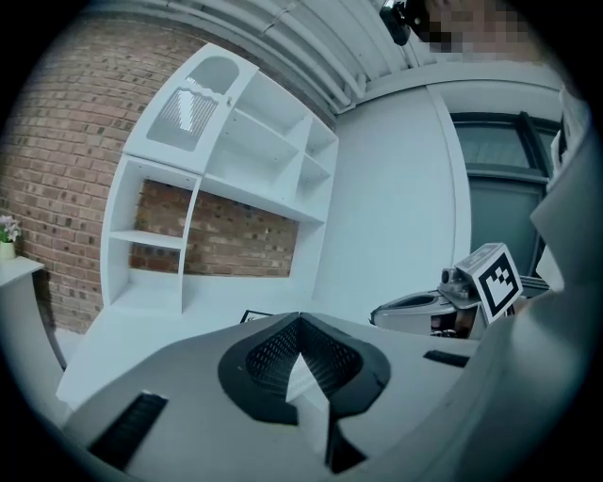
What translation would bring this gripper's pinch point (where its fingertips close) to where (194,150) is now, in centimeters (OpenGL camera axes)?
(-37.0, 36.2, -25.7)

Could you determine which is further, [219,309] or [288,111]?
[288,111]

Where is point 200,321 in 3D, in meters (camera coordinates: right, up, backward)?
(-0.359, -0.287, -0.403)

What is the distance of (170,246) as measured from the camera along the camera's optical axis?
0.369m

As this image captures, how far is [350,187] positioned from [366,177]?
0.558 ft

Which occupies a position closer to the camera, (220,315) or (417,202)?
(220,315)

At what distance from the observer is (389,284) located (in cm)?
84.1

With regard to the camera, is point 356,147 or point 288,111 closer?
point 288,111

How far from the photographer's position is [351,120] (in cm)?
125.2

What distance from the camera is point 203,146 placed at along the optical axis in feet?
1.256

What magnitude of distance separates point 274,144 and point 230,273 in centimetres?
79.3

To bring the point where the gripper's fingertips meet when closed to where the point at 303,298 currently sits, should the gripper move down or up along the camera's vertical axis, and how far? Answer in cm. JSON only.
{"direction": "down", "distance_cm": 32.2}

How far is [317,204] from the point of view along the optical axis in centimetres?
93.4

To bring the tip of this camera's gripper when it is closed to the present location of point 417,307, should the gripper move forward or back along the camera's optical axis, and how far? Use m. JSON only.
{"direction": "forward", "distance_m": 0.027}

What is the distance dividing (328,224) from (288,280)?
1.999 feet

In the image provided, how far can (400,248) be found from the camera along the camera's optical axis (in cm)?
83.2

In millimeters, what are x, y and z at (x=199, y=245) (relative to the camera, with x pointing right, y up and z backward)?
(-561, -24, -685)

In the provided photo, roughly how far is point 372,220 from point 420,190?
0.406 m

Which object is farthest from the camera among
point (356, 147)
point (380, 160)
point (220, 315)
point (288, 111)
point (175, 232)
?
point (356, 147)

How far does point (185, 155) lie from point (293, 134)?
683mm

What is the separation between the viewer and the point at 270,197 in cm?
61.6

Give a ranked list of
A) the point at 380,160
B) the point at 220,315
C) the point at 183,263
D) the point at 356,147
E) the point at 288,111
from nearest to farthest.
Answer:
the point at 183,263, the point at 220,315, the point at 288,111, the point at 380,160, the point at 356,147

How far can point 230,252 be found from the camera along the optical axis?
2.670 feet

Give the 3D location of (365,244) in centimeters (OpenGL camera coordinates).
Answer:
(47.4, -2.6, -101.1)

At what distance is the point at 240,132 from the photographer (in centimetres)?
57.9

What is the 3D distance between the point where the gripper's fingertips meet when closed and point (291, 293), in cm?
89.1

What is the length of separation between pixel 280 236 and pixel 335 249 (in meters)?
0.476
